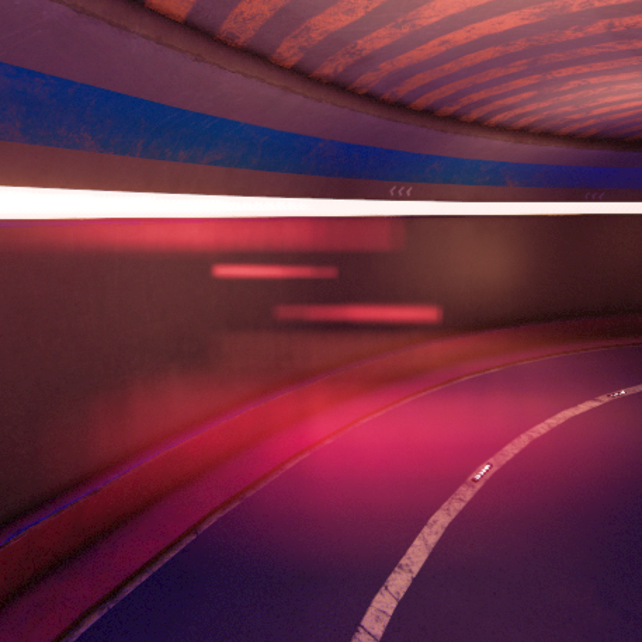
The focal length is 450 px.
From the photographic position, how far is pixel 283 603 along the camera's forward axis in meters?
9.70

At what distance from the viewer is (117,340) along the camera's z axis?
11.6 metres

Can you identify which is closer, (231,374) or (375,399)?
(231,374)

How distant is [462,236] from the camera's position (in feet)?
78.0

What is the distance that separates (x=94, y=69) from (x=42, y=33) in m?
1.25

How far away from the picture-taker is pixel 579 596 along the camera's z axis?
32.7 ft

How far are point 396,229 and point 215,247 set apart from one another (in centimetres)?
994

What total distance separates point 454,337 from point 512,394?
4.62m

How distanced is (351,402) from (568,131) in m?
16.2

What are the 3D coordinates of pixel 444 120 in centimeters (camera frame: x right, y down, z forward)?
(475, -777, 1691)

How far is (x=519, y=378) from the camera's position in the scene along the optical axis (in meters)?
22.3

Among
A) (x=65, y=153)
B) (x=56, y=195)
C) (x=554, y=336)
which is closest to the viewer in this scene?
(x=65, y=153)

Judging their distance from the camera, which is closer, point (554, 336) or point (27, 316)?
point (27, 316)

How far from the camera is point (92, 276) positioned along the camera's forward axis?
423 inches

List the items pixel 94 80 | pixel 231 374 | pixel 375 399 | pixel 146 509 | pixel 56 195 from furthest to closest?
pixel 375 399
pixel 231 374
pixel 146 509
pixel 56 195
pixel 94 80

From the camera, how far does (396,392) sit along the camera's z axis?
20.2 meters

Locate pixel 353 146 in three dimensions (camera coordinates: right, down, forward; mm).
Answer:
(1169, -6373, 15987)

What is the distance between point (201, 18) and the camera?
8268 mm

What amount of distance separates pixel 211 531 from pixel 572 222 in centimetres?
2623

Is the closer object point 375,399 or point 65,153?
point 65,153

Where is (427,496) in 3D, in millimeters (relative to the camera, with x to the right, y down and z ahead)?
(3011, 4928, 13212)

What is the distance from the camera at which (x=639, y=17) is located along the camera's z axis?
29.4 feet

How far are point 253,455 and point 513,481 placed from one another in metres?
8.04
